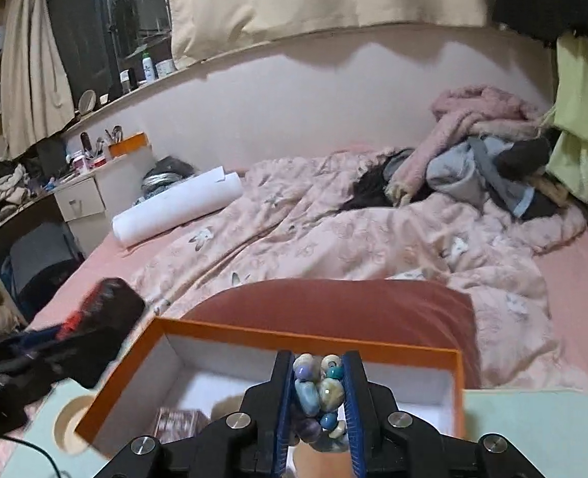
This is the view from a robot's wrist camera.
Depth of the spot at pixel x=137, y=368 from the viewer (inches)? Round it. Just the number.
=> 8
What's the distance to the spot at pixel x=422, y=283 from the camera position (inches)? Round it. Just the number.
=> 14
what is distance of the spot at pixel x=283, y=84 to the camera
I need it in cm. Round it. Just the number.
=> 115
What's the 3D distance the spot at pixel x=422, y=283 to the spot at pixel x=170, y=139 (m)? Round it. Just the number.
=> 1.39
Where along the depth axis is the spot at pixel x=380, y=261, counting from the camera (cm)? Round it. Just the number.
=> 48
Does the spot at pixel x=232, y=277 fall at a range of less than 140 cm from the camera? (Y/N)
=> Y
